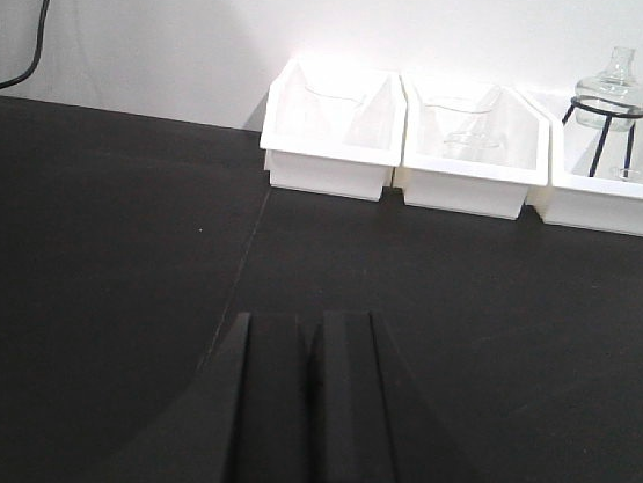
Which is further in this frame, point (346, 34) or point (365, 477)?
point (346, 34)

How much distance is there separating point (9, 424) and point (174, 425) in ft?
0.967

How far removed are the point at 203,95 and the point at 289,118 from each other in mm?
217

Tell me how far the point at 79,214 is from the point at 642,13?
2.403 ft

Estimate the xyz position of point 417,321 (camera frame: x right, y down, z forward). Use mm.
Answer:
(75, 63, 459)

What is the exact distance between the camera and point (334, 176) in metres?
0.657

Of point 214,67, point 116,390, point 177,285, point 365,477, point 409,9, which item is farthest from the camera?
point 214,67

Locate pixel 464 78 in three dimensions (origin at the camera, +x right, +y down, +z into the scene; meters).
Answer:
(0.200, -0.230, 0.802)

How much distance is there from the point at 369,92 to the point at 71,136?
0.399 meters

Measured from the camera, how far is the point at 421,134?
0.651 metres

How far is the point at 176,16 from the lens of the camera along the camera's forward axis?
0.779 metres

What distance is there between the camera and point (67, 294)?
0.433 meters

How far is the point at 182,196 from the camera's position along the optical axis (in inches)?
24.23

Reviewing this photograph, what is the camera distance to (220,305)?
44.5 centimetres

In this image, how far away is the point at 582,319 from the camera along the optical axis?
1.620 feet

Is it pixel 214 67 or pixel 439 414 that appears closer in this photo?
pixel 439 414

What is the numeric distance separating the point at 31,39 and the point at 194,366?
651mm

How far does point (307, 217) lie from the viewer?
0.608m

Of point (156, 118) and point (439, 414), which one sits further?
point (156, 118)

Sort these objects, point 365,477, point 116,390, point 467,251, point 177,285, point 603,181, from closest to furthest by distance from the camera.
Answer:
point 365,477 → point 116,390 → point 177,285 → point 467,251 → point 603,181

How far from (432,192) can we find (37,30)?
0.552 metres

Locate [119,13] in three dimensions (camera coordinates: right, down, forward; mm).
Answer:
(-280, -317, 780)

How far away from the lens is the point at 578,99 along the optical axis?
676 millimetres
